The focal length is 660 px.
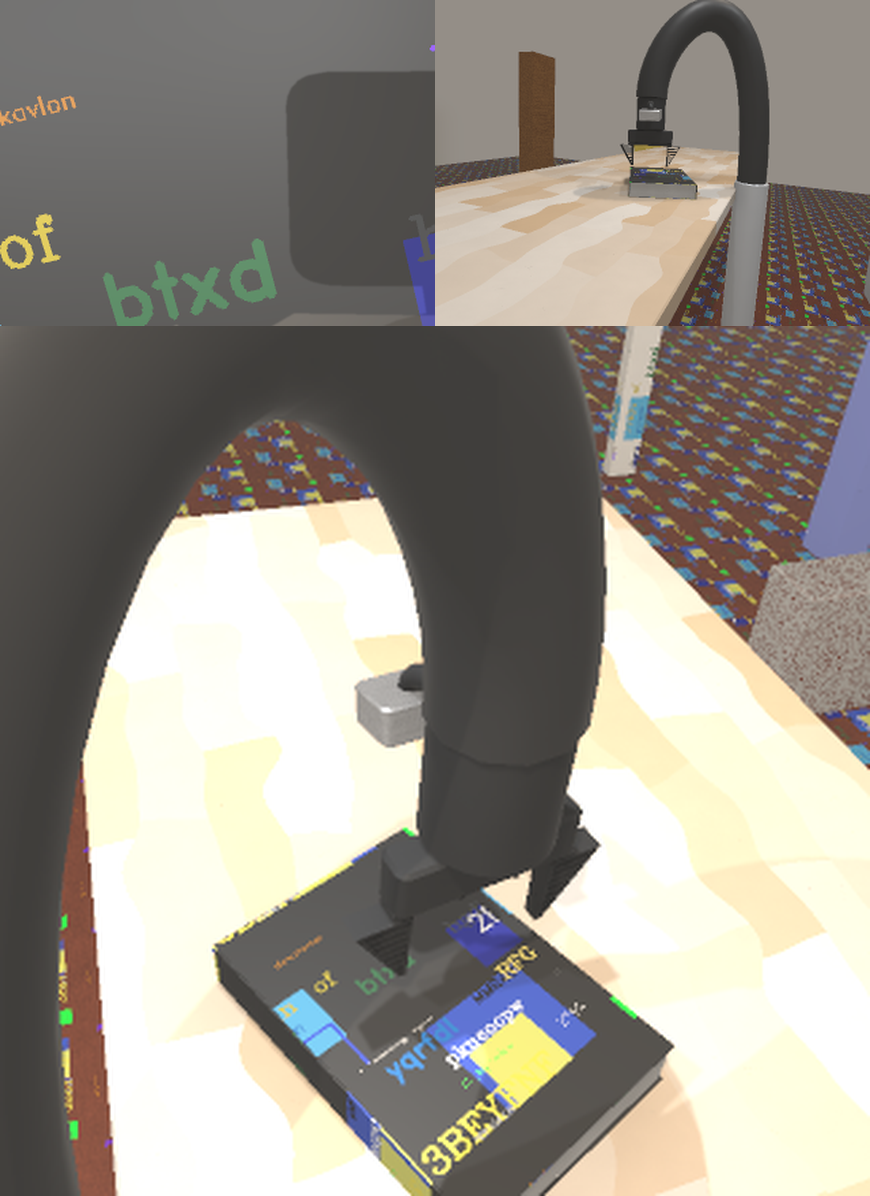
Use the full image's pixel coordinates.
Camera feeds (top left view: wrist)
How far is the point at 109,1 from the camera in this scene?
0.459 feet

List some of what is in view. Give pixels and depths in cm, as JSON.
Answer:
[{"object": "book", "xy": [246, 180], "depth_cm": 13.9}]

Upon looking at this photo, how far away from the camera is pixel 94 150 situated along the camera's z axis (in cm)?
14.5

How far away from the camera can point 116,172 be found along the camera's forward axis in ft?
0.47

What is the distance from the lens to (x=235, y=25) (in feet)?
0.44

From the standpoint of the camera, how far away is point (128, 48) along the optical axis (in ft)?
0.46

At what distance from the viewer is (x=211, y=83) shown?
138mm

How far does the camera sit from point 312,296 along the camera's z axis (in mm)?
139

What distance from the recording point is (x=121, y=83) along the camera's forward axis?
14.2cm
